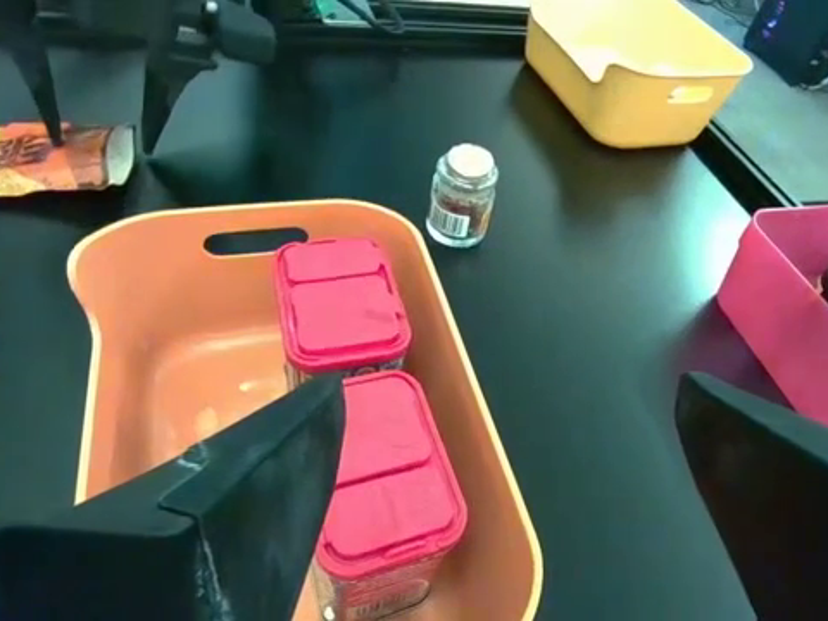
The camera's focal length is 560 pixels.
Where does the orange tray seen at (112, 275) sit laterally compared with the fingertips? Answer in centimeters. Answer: Left by 16.2 centimetres.
